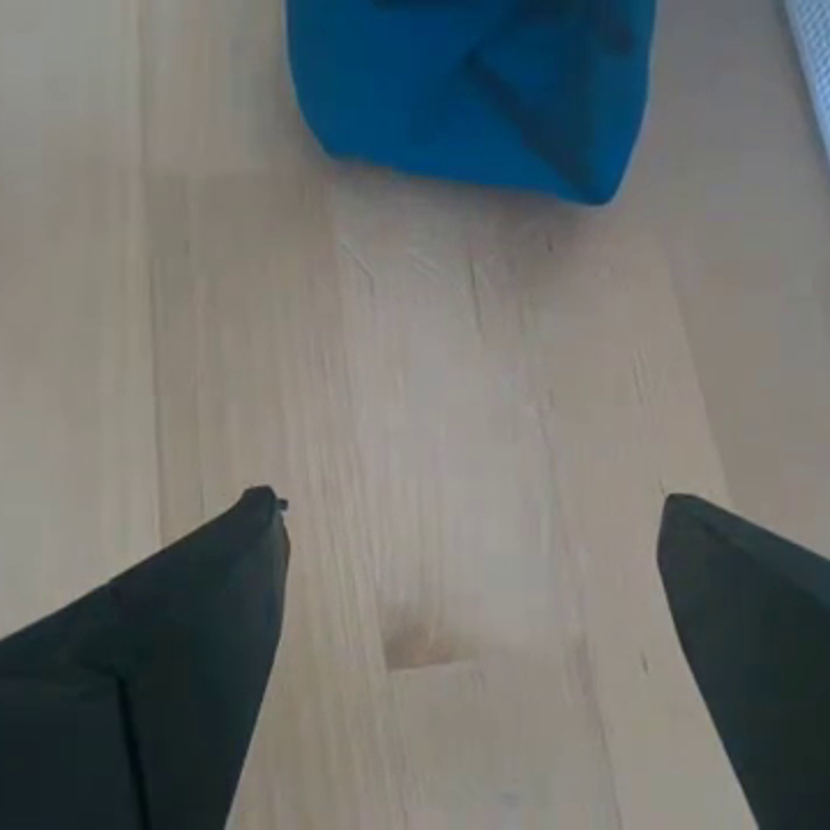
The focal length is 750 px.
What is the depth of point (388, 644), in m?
0.16
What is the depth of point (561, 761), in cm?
16.2
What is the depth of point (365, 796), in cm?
15.3
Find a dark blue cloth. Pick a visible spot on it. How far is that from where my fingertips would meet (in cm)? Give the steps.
Where the fingertips would meet: pixel (479, 544), depth ≈ 10.9 cm
Dark blue cloth: pixel (466, 84), depth ≈ 18.1 cm
Ahead = object depth - fingertip depth = 18.1 - 10.9 = 7.2 cm
Right of the fingertips ≈ 0.4 cm
Down from the fingertips ≈ -9.9 cm
Distance = √(ahead² + right² + down²) = √(7.2² + 0.4² + (-9.9)²) = 12.2 cm
